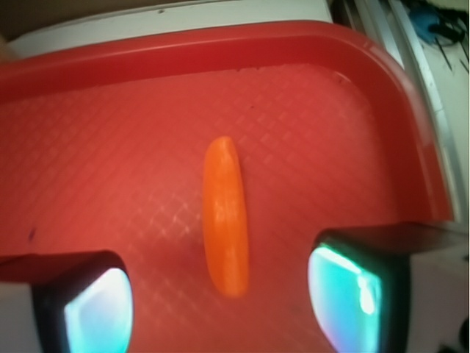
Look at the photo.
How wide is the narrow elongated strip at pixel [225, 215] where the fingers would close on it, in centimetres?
2.0 cm.
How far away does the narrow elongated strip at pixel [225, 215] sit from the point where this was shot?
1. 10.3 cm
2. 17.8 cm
1.
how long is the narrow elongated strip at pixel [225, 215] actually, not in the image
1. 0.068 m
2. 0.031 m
1.
